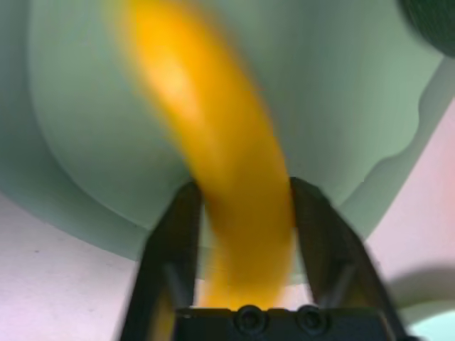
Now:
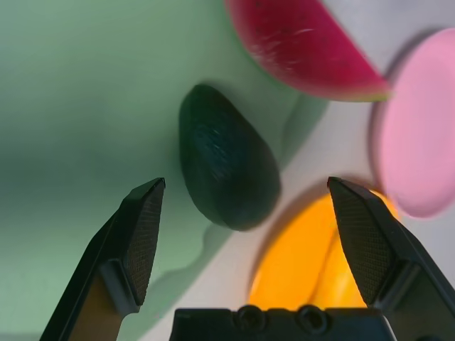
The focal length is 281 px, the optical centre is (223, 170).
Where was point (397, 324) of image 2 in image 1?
on the gripper
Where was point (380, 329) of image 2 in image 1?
on the gripper
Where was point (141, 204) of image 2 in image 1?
on the gripper
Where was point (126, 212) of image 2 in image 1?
on the gripper
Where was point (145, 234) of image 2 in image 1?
on the gripper
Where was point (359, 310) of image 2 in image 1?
on the gripper
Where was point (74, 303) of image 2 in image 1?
on the gripper
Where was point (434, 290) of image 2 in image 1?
on the gripper
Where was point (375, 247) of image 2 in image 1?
on the gripper
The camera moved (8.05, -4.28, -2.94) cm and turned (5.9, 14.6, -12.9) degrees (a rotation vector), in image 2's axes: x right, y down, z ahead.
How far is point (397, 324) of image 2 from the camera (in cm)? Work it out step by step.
In image 1: it moves with the camera, so can't triangulate
Depth by eye ≈ 8.2 cm
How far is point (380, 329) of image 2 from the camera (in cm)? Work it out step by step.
In image 1: it moves with the camera, so can't triangulate
Depth by eye ≈ 6.1 cm
